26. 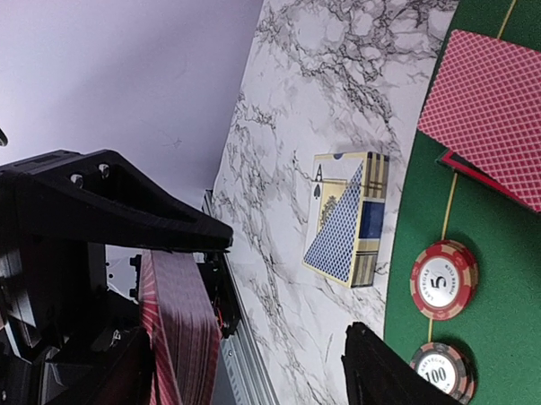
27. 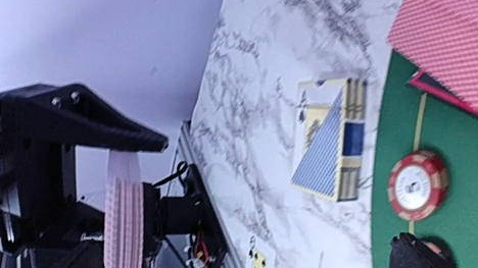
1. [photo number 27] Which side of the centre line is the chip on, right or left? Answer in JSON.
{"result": "right"}
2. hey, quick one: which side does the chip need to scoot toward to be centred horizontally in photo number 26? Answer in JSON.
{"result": "left"}
